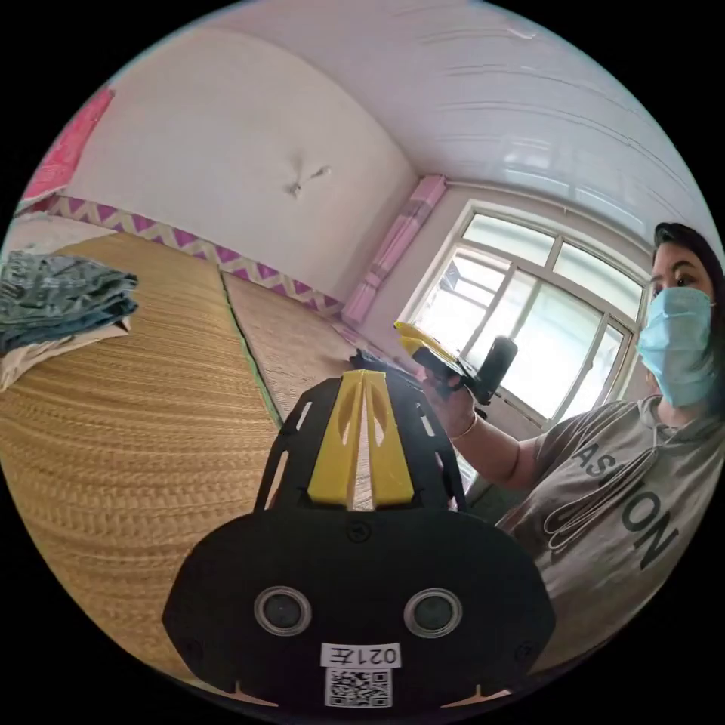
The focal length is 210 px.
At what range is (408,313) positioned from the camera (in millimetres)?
2791

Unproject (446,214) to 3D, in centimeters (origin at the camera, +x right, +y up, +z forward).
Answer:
(120.3, 228.9, 253.3)

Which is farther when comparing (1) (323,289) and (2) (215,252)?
(1) (323,289)

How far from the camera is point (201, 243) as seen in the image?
5.120ft

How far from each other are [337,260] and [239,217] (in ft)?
4.650

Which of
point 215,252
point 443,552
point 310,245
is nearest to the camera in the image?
point 443,552

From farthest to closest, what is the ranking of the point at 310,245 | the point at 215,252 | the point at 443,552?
1. the point at 310,245
2. the point at 215,252
3. the point at 443,552

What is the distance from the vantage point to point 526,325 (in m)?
2.029

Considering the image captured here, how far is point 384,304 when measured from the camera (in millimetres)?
2901

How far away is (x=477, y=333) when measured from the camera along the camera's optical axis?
2331mm

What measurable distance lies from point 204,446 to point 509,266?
315.2cm

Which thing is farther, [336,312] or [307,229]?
[336,312]

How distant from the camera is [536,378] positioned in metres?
1.904

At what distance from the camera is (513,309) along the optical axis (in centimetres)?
212.0

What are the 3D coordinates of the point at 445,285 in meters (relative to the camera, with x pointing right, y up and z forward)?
(1.128, 1.194, 2.760)

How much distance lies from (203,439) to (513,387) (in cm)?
261.2

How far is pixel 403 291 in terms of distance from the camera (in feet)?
9.088

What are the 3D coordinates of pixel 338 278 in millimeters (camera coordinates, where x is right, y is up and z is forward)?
(-386, 1317, 2903)

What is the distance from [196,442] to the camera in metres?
0.322

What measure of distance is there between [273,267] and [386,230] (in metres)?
1.806

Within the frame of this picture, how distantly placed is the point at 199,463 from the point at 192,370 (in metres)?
0.305

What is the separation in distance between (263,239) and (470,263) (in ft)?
8.762
